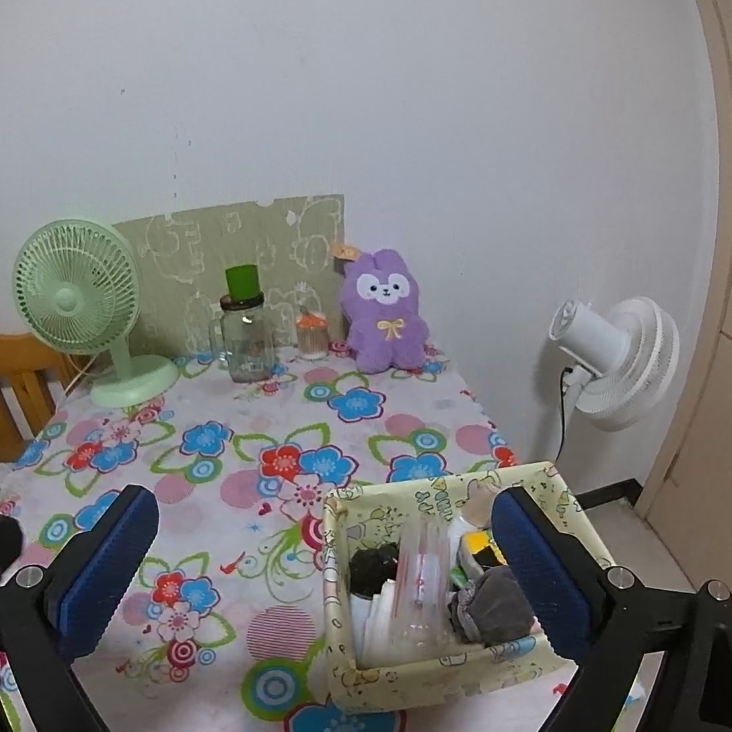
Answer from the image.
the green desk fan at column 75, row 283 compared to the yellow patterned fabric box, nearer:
the yellow patterned fabric box
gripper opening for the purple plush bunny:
12 cm
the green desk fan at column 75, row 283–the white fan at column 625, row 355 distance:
94 cm
